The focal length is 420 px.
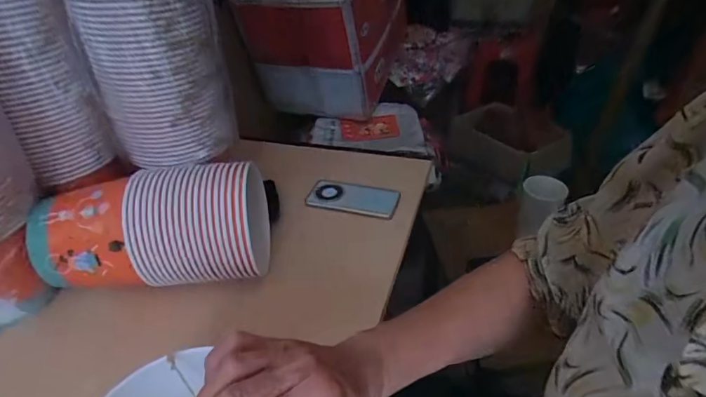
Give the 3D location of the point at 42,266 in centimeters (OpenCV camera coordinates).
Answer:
(-41.4, 9.0, 55.3)

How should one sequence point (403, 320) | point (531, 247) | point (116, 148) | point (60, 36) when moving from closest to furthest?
point (403, 320)
point (531, 247)
point (60, 36)
point (116, 148)

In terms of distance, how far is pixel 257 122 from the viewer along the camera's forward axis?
1392mm

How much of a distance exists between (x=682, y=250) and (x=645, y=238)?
2.0 centimetres

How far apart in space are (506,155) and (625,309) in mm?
1457

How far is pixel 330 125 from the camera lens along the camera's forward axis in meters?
1.317

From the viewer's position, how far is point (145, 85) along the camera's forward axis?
56.6 centimetres

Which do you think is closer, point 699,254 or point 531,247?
point 699,254

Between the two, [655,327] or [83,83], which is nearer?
[655,327]

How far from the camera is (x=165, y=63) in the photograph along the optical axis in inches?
21.66

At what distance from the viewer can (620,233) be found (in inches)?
12.34

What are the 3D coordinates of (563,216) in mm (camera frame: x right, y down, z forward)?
(200, 17, 394)

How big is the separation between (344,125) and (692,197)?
3.717 ft

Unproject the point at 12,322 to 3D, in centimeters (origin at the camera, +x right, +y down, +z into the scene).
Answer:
(-46.1, 16.7, 56.1)

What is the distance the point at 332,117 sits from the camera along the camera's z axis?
4.344ft

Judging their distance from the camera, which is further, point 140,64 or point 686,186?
point 140,64

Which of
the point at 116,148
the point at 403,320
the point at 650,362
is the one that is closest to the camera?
the point at 650,362

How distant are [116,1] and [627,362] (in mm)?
622

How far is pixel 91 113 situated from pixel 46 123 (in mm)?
57

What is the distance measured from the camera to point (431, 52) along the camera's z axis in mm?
1556

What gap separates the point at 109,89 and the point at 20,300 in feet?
1.016

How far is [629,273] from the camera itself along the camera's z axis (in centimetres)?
26.1

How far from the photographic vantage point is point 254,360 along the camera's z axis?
264mm
